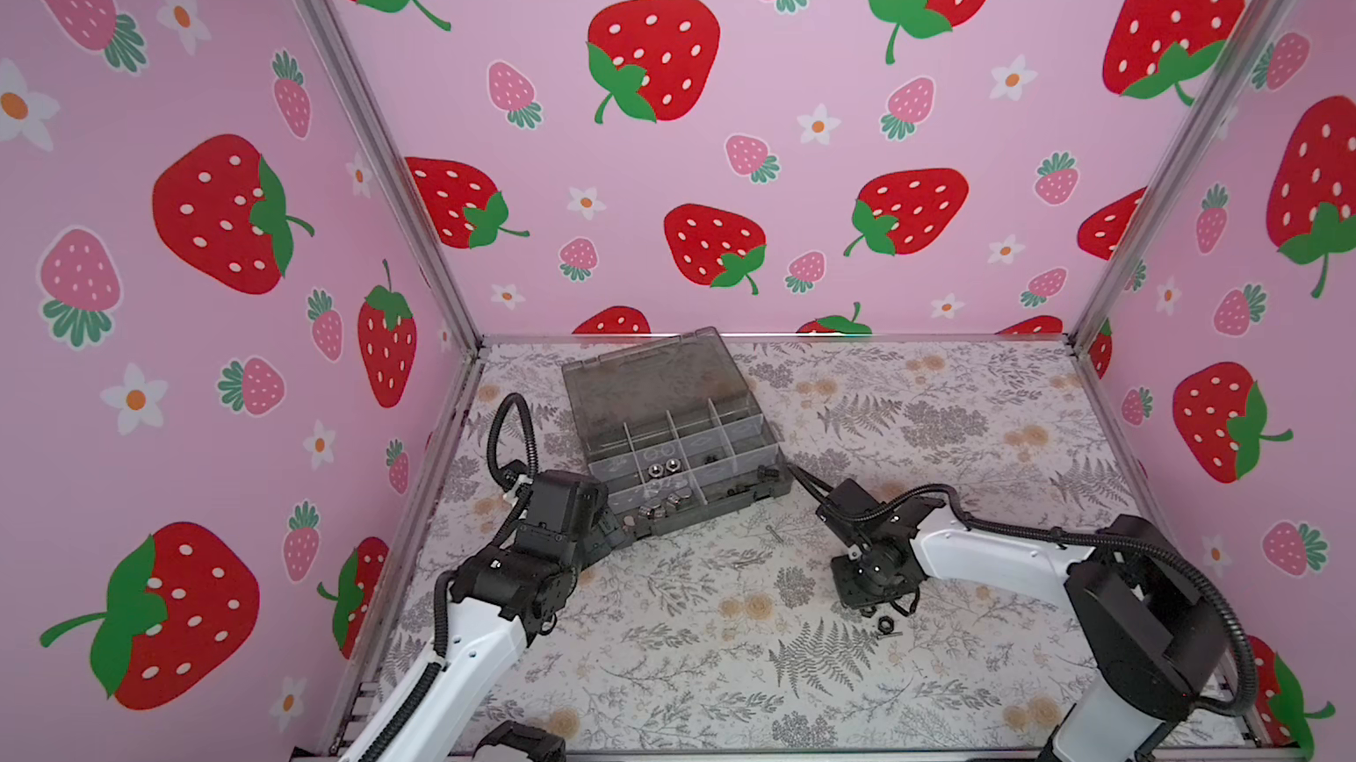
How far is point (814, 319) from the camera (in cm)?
124.3
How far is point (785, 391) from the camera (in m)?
1.158
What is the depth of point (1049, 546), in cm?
53.4
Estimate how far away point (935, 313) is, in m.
1.233
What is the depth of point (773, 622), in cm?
89.1
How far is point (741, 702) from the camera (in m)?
0.826
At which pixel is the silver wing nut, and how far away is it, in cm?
(653, 512), 98.2 cm
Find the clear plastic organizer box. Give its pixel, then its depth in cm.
(678, 434), 102.2 cm
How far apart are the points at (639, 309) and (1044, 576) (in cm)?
88.1
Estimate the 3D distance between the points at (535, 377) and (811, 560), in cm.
60.1
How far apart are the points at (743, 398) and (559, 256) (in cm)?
41.2
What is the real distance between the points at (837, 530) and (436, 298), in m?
0.842
